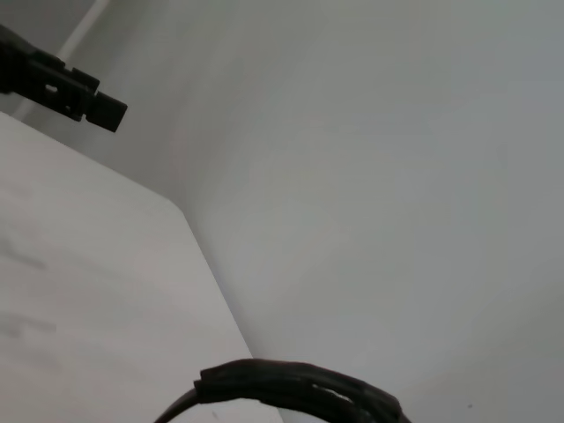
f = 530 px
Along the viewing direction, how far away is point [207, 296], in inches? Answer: I'd say 23.2 inches.
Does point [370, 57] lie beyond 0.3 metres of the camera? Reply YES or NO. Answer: YES
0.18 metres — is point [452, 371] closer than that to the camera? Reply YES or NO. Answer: NO
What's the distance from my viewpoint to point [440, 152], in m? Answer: It's about 0.525 metres away.
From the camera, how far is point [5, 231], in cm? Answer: I'd estimate 41.4 centimetres.
